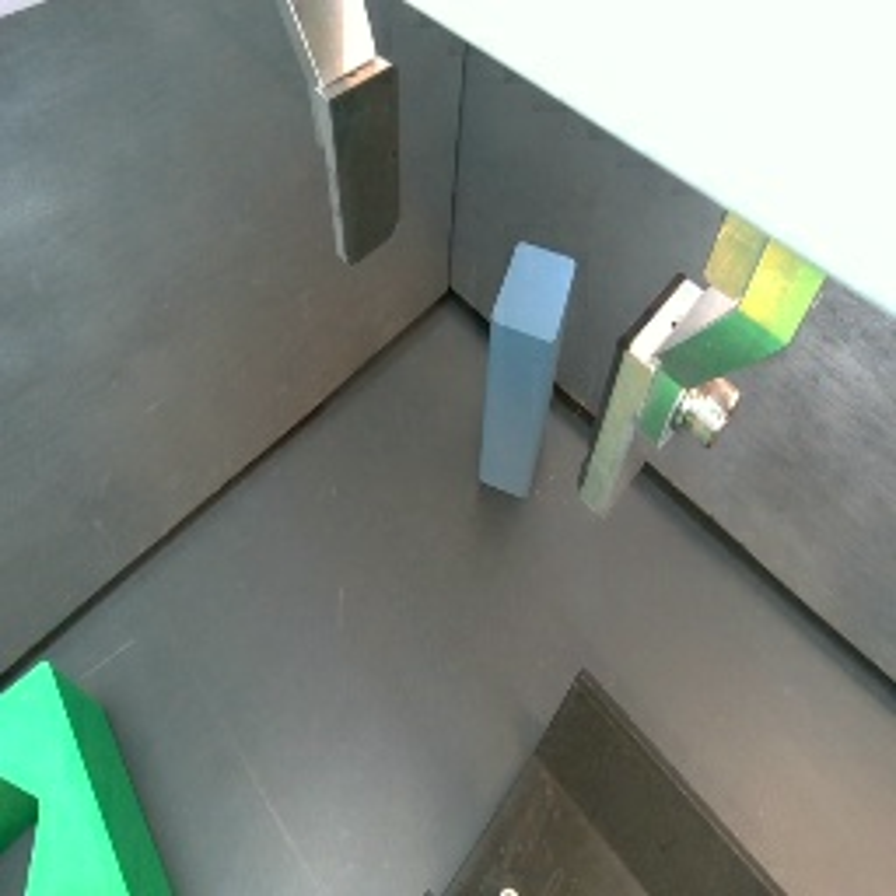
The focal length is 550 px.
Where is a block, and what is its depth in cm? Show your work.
Position in the image: (530, 309)
Endpoints: (491, 364), (553, 375)
Apparent size = √((553 − 491)² + (375 − 364)²) = 63 px
True size ≈ 3.1 cm
Depth = focal length × true size / apparent size = 550 × 3.1 / 63 = 27.1 cm
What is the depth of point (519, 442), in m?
0.305
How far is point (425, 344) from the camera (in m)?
0.395
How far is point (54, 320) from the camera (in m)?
0.282
